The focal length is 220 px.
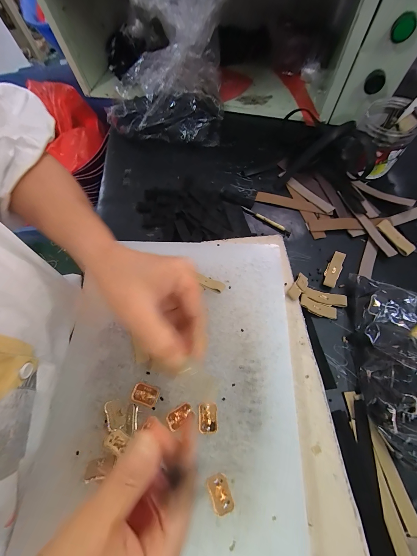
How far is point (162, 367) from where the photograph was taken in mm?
159

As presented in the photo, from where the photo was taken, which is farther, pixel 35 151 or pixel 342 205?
pixel 342 205

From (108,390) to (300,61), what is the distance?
0.750 m

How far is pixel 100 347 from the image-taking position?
0.257 m

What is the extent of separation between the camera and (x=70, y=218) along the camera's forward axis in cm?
19.4

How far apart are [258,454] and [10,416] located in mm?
213

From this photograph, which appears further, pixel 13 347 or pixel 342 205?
pixel 342 205

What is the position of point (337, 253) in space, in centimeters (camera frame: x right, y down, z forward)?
(19.7, -3.8, 33.3)

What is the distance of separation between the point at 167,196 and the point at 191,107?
19.7 cm

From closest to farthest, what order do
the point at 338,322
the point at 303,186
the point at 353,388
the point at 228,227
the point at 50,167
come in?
the point at 50,167 → the point at 353,388 → the point at 338,322 → the point at 228,227 → the point at 303,186

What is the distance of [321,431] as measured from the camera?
0.230 meters

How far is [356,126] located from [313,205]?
0.144m

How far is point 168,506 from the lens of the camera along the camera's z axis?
131 mm

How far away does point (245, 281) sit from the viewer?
28.4cm

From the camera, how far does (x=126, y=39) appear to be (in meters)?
0.573

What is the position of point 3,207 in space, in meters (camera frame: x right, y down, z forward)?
(-0.205, -0.071, 0.219)

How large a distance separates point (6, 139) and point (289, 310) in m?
0.352

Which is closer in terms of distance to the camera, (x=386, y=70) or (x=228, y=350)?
(x=228, y=350)

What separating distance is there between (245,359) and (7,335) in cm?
21.8

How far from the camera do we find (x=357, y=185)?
38.6 centimetres

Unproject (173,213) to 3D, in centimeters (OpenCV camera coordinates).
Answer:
(-5.9, -11.0, 37.0)

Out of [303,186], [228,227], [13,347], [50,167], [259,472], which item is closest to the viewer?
[13,347]

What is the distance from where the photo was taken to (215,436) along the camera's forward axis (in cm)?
21.4
